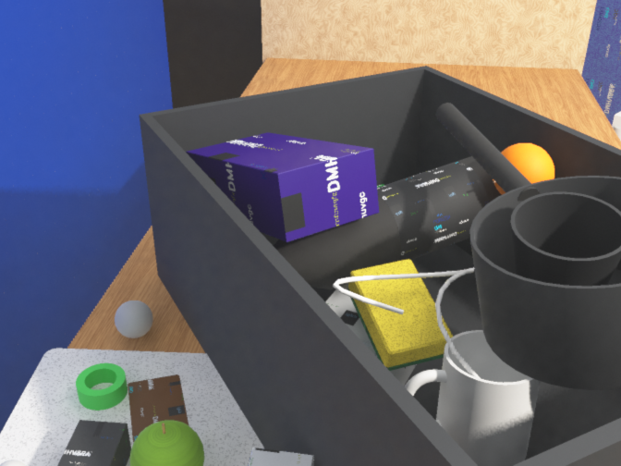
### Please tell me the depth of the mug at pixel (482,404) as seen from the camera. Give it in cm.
56.8 cm.

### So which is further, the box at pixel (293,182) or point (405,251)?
Point (405,251).

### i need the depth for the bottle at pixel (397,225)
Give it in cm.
74.8 cm.

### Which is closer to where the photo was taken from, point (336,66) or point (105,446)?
Point (105,446).

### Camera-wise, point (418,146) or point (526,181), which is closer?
Point (526,181).

